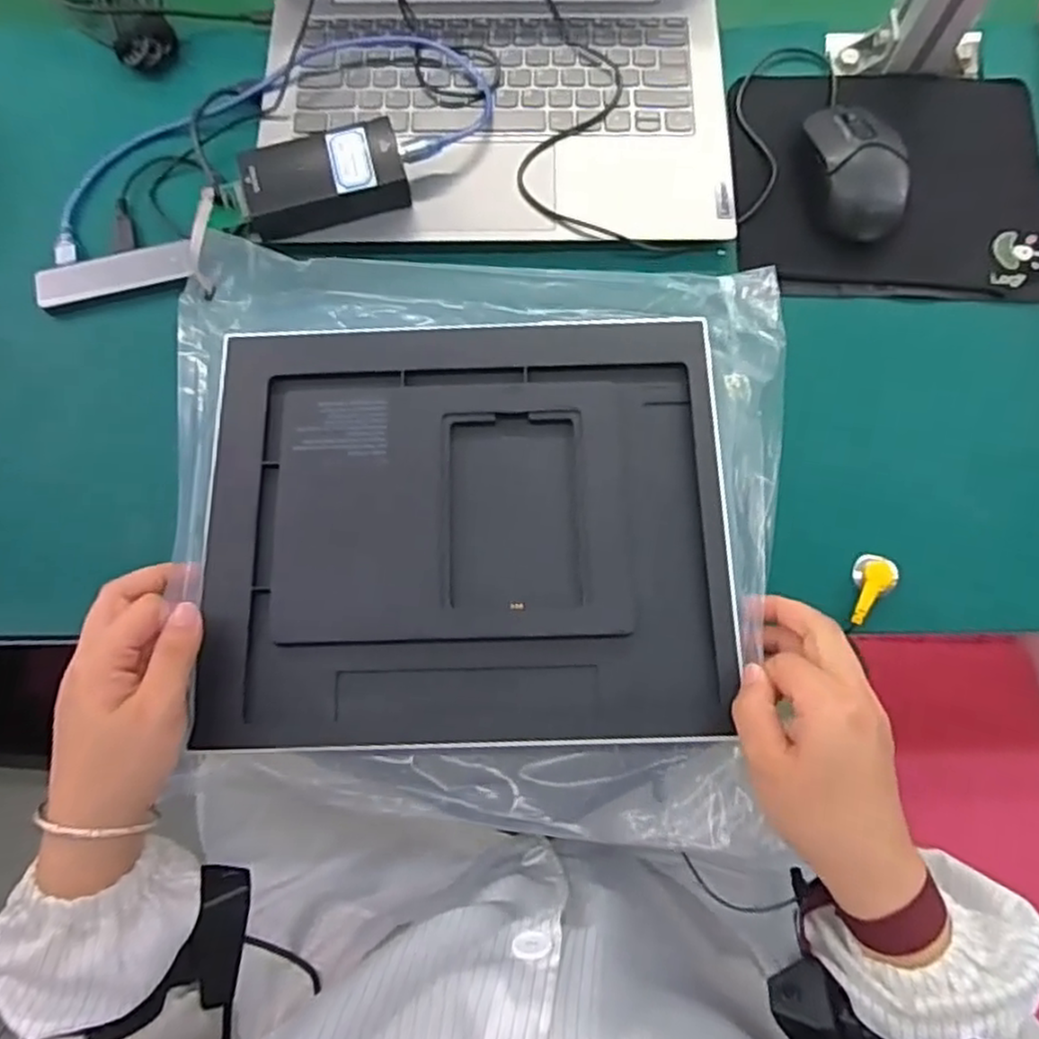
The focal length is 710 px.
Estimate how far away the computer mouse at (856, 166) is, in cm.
47.6
